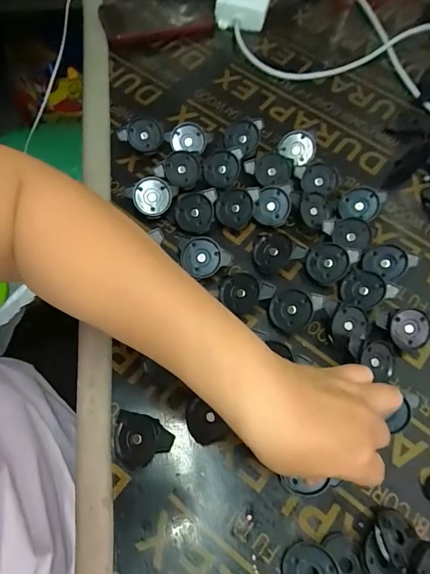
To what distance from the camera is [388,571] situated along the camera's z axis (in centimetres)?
29.9

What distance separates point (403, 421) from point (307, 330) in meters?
0.118

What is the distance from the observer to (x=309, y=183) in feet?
1.540

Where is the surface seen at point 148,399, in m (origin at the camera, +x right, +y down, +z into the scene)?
(-0.065, 0.109, 0.351)

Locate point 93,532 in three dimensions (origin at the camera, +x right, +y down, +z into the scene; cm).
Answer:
(-9.9, 20.0, 28.3)

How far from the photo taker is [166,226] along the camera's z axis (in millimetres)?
440

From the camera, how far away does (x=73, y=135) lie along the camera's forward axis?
3.866ft

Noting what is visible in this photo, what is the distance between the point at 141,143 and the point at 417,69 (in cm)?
43.9

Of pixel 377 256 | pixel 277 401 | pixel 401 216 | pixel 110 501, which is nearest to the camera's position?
pixel 277 401

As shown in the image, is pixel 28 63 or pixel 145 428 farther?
pixel 28 63

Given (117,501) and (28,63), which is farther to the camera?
(28,63)

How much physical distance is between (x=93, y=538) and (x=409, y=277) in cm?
41.0

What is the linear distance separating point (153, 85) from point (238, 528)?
557 millimetres

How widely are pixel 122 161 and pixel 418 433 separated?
446 mm

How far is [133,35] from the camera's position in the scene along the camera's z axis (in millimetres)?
583

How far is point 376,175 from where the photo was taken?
0.509 m

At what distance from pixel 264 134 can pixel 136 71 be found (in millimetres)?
223

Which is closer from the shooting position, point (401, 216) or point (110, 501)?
point (110, 501)

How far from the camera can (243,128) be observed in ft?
1.608

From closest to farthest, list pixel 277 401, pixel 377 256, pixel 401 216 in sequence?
pixel 277 401 → pixel 377 256 → pixel 401 216

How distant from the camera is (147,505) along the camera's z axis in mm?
306

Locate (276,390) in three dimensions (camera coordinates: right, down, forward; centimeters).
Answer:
(3.8, 6.5, 23.5)

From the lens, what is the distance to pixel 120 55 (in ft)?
1.872
